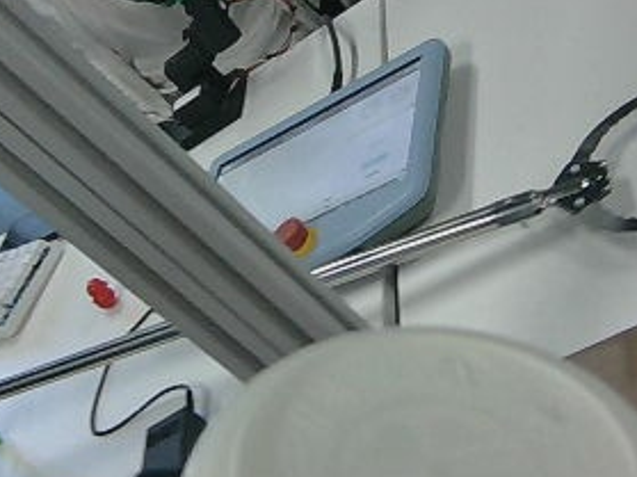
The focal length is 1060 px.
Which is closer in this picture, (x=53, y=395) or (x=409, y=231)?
(x=409, y=231)

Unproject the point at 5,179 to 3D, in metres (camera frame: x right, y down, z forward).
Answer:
(-0.139, -0.026, 0.473)

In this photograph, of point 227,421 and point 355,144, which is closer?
point 227,421

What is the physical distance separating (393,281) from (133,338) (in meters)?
0.267

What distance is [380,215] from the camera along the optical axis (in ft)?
2.812

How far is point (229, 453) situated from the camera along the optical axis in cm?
12.6

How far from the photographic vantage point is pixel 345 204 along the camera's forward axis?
90.8cm

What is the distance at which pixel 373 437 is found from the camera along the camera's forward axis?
0.420 ft

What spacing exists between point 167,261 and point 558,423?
0.395 m

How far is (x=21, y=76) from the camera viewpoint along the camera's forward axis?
17.64 inches

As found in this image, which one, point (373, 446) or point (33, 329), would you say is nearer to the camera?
point (373, 446)

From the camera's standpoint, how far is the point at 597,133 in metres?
0.751

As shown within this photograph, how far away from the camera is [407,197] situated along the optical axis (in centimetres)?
84.3

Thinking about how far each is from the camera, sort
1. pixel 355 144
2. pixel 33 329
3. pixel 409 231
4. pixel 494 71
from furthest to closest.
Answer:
pixel 33 329 > pixel 355 144 > pixel 494 71 > pixel 409 231

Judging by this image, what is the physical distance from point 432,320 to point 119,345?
1.087 ft

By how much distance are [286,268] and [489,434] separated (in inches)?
16.07

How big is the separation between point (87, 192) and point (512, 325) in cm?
32.3

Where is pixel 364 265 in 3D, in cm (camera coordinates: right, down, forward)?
(3.5, 2.0, 81.0)

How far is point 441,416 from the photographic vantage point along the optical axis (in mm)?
130

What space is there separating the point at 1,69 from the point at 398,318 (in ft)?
1.289

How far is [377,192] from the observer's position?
886 millimetres

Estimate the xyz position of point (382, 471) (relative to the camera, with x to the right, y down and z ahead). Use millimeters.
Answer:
(7, 26, 124)

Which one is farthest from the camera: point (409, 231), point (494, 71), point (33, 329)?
point (33, 329)
